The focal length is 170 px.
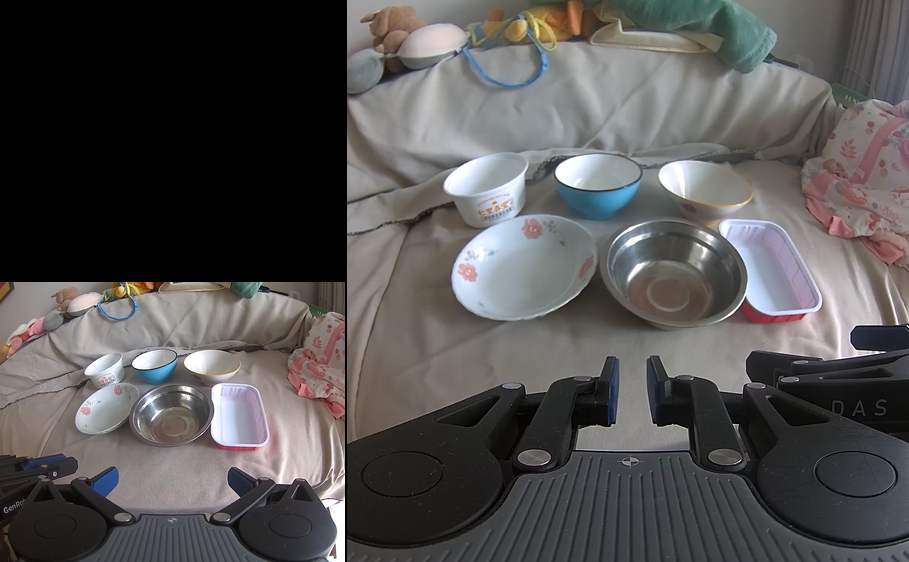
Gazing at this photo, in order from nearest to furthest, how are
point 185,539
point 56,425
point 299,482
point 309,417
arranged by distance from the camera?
point 185,539
point 299,482
point 309,417
point 56,425

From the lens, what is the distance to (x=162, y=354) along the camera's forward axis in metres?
0.509

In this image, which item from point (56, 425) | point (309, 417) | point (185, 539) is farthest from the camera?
point (56, 425)

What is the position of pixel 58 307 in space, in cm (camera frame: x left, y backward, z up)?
(53.9, -51.5, 55.2)

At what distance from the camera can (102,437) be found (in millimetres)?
384

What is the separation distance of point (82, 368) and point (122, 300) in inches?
14.58

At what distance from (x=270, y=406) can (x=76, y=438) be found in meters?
0.513

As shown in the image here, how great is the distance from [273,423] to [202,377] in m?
0.199

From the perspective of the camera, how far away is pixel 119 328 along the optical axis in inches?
23.89

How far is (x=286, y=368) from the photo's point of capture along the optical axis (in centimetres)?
48.7

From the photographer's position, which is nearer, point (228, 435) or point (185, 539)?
point (185, 539)

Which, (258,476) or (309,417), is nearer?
(258,476)

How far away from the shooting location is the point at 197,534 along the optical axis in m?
0.044

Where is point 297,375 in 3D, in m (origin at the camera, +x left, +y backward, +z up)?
(-0.414, -0.429, 0.160)

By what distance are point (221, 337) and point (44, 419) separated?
0.785 metres

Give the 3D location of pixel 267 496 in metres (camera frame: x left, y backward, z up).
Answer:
(-0.046, -0.066, -0.036)

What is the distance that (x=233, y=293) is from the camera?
490mm

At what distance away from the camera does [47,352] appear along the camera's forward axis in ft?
2.101

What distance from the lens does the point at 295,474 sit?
0.251 metres

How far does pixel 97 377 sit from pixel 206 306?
49.4cm

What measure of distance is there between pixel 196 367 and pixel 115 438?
11.34 inches

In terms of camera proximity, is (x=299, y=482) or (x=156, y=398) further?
(x=156, y=398)

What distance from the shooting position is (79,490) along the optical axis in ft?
0.224
